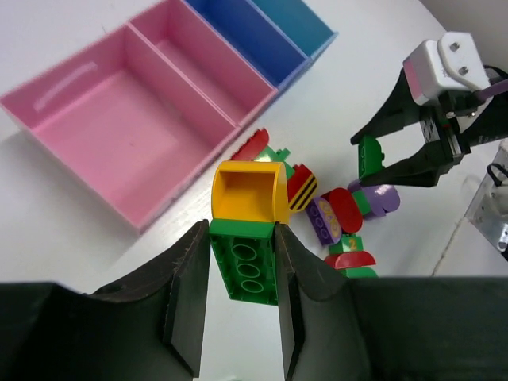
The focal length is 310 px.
Am I right that the purple brick seen at x=323, y=220 is wider than 2 centimetres? yes
The purple brick seen at x=323, y=220 — real length? No need to be exact. Say it as you would aloud. six centimetres
how far the green square plastic brick seen at x=242, y=244 from the small green brick seen at x=350, y=242
No need to be exact. Say it as you would aloud. twenty-eight centimetres
